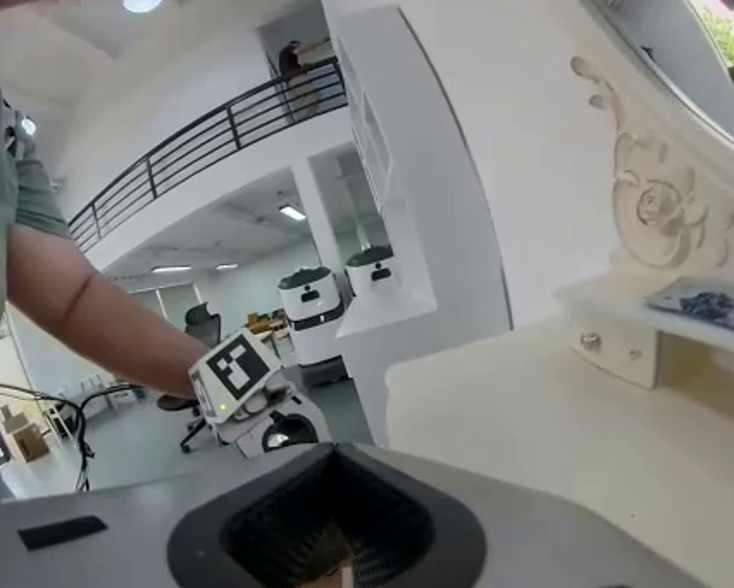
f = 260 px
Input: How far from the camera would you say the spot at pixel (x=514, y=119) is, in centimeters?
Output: 52 centimeters from the camera.
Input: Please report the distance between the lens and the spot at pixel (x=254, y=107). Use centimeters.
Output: That's 285 centimeters.
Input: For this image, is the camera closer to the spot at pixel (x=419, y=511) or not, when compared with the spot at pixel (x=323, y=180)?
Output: Yes.
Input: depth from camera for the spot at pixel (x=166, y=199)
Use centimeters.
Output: Estimated at 293 centimeters.
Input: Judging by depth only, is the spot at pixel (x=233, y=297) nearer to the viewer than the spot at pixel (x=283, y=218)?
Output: No.
